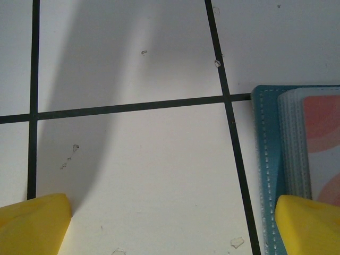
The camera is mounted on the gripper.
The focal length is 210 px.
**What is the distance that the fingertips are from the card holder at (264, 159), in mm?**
49 millimetres

